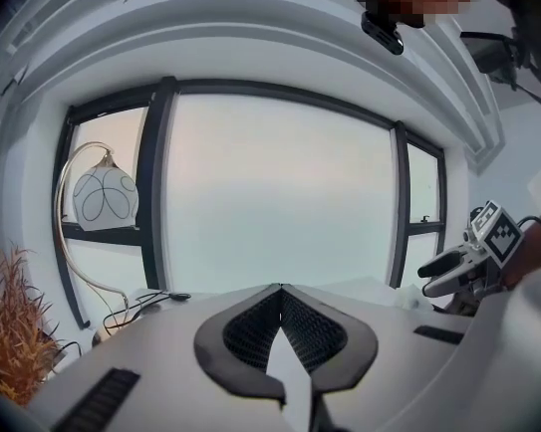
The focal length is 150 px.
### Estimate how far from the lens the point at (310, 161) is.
33.1 inches.

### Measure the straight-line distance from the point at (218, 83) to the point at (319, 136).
26.8 inches.

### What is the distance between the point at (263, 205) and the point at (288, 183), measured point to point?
7.4 inches.

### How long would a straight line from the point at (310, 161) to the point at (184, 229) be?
31.7 inches.

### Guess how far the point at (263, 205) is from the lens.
32.1 inches.

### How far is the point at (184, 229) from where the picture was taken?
29.9 inches.

